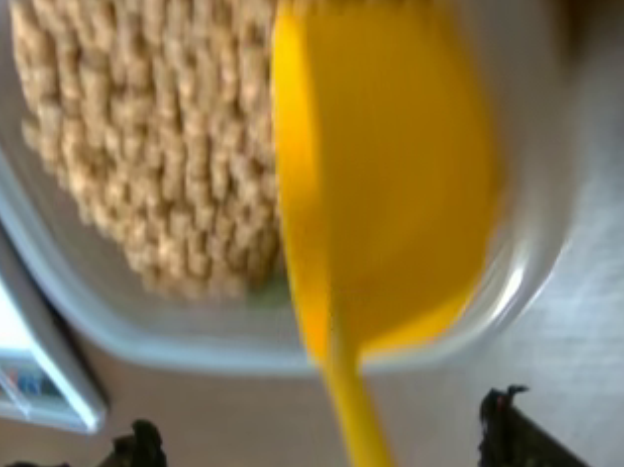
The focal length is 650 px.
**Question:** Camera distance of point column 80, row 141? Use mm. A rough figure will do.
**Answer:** 185 mm.

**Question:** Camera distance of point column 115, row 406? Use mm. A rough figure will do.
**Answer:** 376 mm.

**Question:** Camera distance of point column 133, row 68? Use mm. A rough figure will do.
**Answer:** 162 mm.

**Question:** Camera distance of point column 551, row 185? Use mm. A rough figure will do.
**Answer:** 106 mm.

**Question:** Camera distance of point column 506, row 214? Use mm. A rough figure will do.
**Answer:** 111 mm.

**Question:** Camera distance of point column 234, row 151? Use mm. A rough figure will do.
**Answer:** 160 mm.

